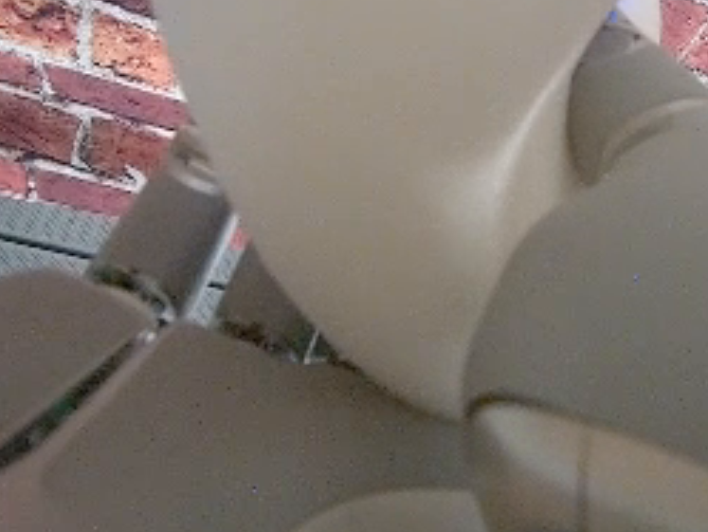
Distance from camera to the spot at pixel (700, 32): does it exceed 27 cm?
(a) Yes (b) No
a

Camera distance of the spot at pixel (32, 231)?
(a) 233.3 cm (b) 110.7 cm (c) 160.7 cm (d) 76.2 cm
c

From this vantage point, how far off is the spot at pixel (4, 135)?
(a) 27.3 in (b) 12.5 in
a

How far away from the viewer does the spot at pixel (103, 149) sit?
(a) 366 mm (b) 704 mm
b

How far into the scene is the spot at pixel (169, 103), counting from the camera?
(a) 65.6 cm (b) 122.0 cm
a

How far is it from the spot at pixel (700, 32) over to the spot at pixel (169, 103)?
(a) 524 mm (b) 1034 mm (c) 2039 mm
a

